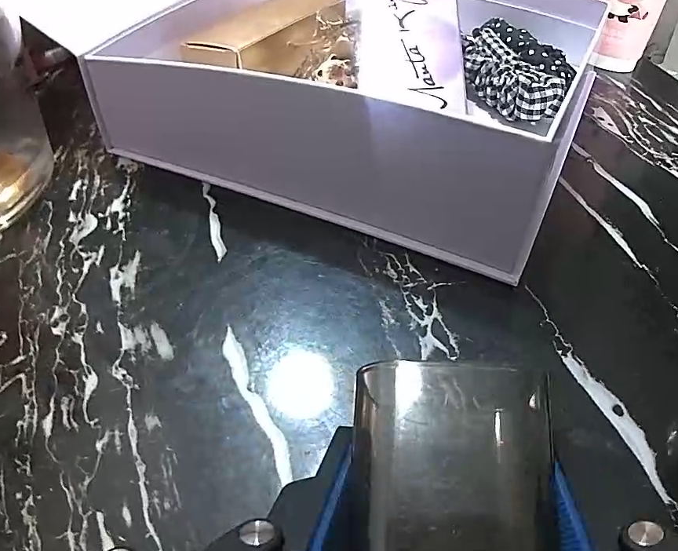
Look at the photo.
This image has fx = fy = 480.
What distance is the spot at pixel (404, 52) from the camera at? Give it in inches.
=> 8.5 inches.
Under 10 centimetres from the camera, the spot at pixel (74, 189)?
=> No.
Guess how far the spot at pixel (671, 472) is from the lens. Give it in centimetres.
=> 10.9 centimetres.
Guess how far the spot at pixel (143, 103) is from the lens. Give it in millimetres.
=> 198 millimetres.
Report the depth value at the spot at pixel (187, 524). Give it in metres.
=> 0.115 metres.
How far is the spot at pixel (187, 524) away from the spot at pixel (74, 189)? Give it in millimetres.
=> 183 millimetres.
